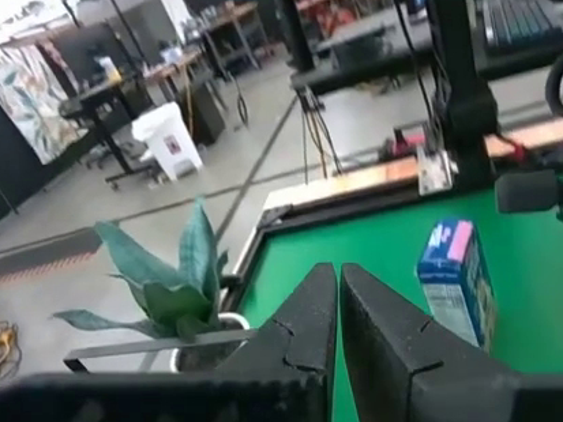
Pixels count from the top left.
Query: Tell me how far into the scene pixel column 251, row 147 sits, measured from the camera.
Result: 4.06 m
Query: Estimate depth: pixel column 439, row 173.
Result: 0.71 m
Query: How far away does pixel column 210, row 101 sit from the point where this was shot?
Result: 4.60 m
Query: Is pixel column 17, row 206 less than 2.7 m from the camera?
Result: no
